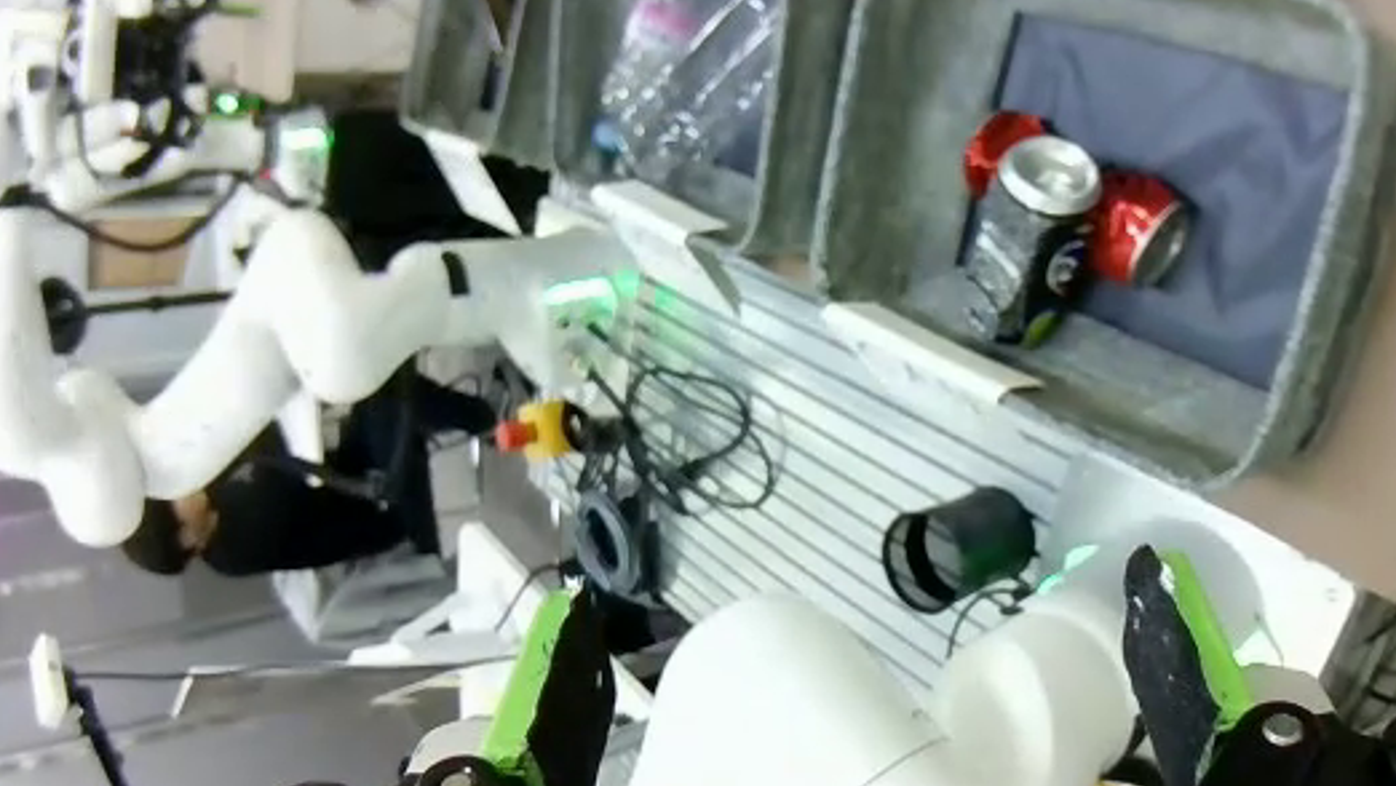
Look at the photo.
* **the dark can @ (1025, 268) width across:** 2.4 in.
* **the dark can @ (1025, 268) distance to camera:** 19.5 in.
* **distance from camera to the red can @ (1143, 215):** 18.7 in.
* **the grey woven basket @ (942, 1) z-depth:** 21.6 in.
